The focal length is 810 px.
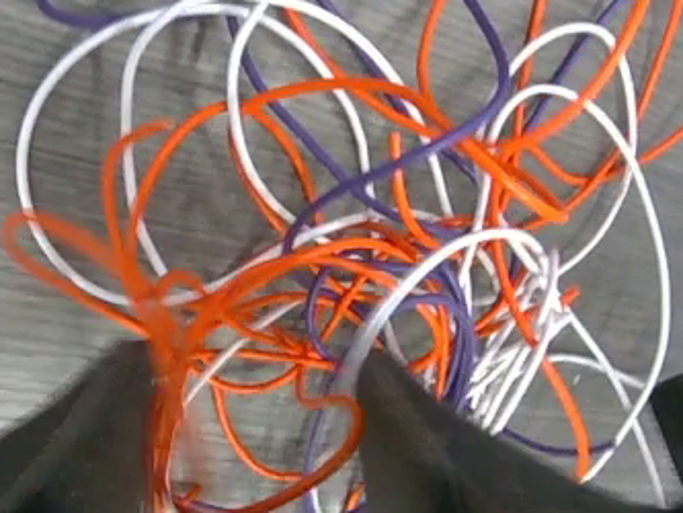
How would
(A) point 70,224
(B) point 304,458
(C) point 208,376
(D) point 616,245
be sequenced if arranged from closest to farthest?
(A) point 70,224, (C) point 208,376, (B) point 304,458, (D) point 616,245

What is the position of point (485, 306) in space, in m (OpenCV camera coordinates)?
(0.034, 0.012, 0.197)

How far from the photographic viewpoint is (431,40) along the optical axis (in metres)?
0.17

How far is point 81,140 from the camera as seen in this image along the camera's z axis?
0.14 m

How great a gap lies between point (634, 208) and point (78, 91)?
14.8cm

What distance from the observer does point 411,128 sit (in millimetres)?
170

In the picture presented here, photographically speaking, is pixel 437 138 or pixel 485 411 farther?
pixel 485 411

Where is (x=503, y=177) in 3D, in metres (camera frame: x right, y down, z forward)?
(0.034, -0.017, 0.176)

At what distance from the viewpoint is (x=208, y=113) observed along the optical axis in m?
0.15

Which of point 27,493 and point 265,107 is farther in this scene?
point 265,107

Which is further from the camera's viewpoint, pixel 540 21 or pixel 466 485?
pixel 540 21

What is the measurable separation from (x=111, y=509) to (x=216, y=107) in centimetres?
8.2

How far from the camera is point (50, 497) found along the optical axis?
76 millimetres

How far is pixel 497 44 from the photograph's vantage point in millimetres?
167

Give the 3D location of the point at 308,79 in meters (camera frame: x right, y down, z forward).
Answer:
(-0.007, -0.035, 0.161)

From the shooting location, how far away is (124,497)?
10.5 cm

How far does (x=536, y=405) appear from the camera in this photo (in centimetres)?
23.1

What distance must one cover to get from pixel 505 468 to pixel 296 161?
9.2cm

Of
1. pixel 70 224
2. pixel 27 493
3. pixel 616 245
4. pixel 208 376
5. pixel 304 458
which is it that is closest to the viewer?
pixel 27 493

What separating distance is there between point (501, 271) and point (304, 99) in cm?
5.9

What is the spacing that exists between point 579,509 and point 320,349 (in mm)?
102

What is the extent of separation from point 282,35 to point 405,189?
1.88 inches

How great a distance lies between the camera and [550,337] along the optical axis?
0.20 metres
